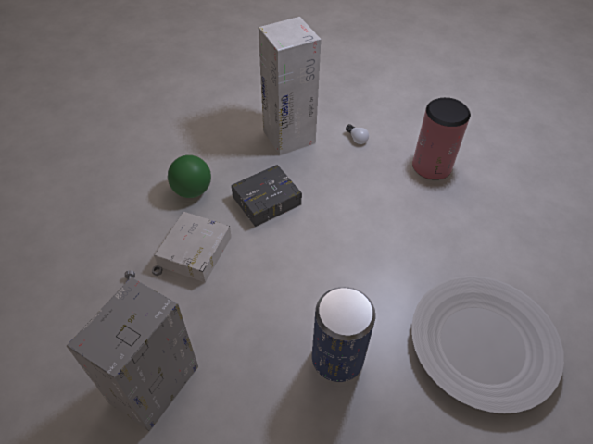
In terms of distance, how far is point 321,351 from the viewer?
604 mm

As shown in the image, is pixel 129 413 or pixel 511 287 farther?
pixel 511 287

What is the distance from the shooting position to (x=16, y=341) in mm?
681

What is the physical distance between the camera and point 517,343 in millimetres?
682

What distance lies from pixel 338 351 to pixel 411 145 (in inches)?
18.15

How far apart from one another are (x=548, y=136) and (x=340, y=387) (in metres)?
0.60

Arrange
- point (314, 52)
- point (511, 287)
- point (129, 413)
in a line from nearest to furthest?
point (129, 413), point (511, 287), point (314, 52)

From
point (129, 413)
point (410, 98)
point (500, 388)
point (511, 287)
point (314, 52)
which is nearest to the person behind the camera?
point (129, 413)

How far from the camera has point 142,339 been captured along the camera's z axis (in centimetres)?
51.4

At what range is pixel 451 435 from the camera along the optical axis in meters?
0.61

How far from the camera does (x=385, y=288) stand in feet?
2.42

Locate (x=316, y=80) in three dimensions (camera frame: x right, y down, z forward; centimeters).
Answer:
(3.1, -21.7, 81.4)

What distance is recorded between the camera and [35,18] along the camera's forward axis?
115.7 cm

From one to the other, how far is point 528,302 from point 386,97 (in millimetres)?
473

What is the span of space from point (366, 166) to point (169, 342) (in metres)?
0.47

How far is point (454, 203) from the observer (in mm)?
837

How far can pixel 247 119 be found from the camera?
3.136ft

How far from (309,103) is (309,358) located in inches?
15.78

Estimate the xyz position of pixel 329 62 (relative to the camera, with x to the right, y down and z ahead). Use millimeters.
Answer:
(66, -322, 1068)

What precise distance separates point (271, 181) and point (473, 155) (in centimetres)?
35.3

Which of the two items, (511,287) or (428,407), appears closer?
(428,407)

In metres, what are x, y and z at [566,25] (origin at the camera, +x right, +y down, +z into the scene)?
(0.593, -0.433, 1.164)
